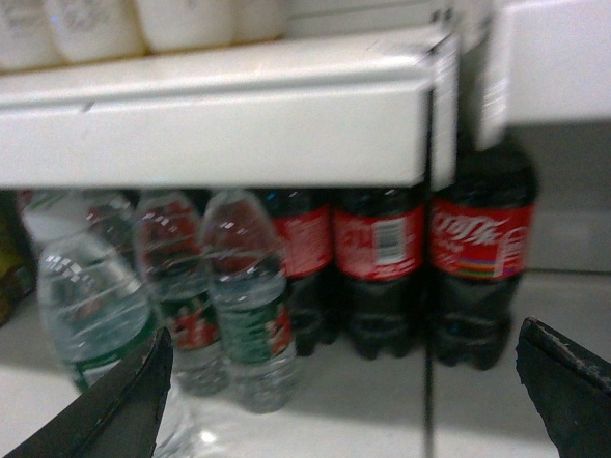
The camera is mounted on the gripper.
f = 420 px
1. Can you tell if the spot at (43,252) is more than 600 mm away from the camera?
no
2. Depth reading at the spot at (183,208)?
320 mm
3. Which one's further back, the spot at (81,270) or the spot at (306,264)?
the spot at (306,264)
4. What's the distance to the spot at (6,65) from the camera position?
325 mm
